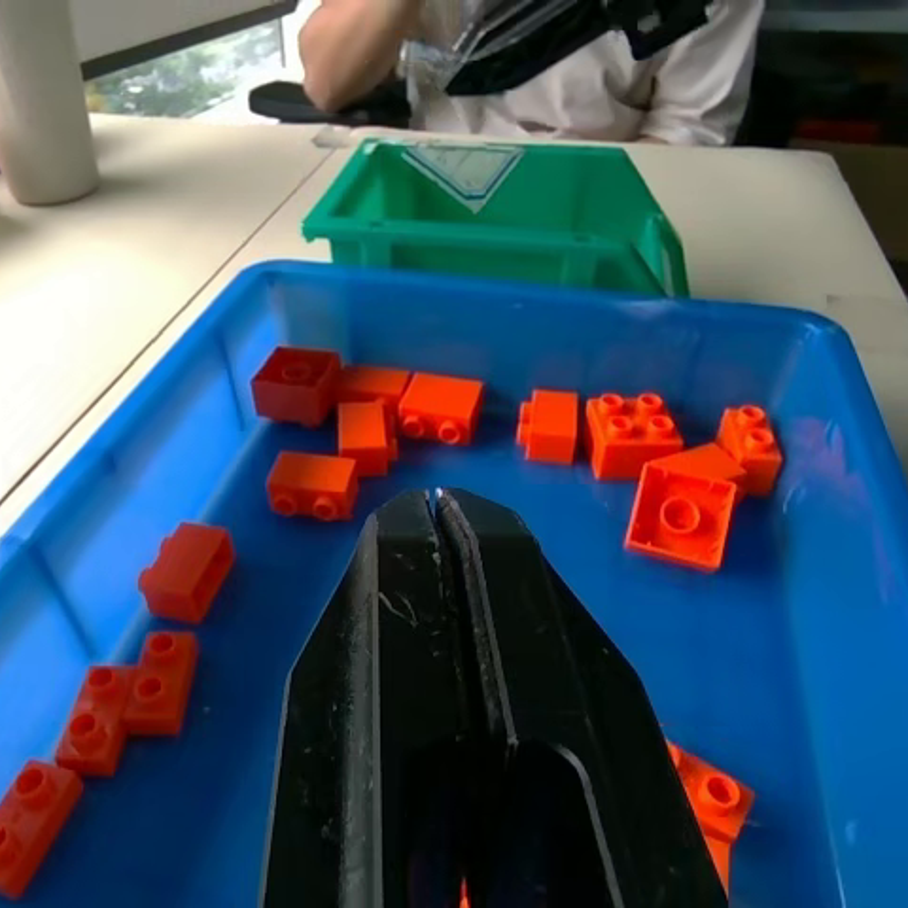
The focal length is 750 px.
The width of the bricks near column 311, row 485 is three centimetres.
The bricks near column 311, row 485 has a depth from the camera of twenty-seven centimetres.
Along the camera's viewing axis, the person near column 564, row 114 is eighty-four centimetres out.
